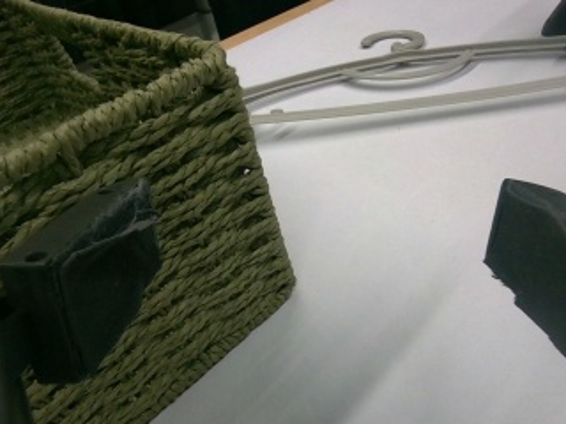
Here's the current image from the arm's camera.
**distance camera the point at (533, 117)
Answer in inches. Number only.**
10.4

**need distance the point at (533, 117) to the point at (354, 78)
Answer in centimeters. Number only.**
15.9

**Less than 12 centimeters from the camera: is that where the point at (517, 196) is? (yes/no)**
Yes.

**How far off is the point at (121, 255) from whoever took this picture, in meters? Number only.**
0.078

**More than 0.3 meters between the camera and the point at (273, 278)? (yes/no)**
No.

